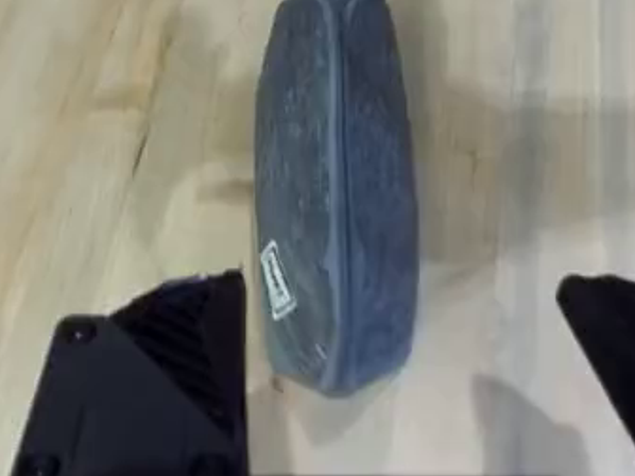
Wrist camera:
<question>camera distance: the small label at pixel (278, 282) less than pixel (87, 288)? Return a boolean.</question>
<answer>true</answer>
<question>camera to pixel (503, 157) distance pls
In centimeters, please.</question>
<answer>42.6 centimetres</answer>
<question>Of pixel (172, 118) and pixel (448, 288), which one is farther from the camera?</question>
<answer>pixel (172, 118)</answer>
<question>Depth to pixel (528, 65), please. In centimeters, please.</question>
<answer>45.4 centimetres</answer>
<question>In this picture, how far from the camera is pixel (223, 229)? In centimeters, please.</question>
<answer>41.6 centimetres</answer>
